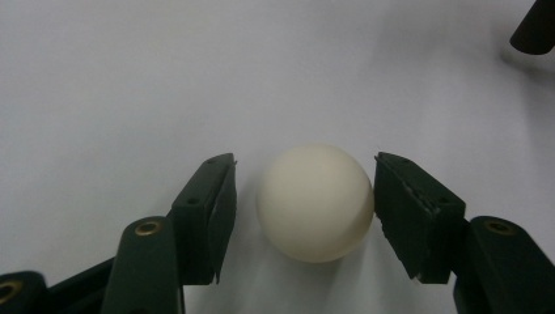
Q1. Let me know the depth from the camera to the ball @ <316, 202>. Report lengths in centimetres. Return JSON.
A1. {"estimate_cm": 9.3}

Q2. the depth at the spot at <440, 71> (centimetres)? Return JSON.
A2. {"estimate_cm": 19.3}

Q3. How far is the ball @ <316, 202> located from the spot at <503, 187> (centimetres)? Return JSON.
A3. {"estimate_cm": 11.4}

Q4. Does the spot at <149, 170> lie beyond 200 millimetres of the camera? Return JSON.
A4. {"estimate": false}

